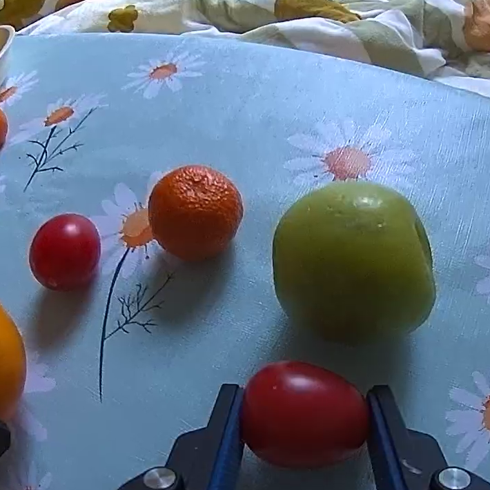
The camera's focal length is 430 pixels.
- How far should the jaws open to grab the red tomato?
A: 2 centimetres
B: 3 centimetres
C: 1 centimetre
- B: 3 centimetres
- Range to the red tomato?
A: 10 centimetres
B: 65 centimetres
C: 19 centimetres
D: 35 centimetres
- A: 10 centimetres
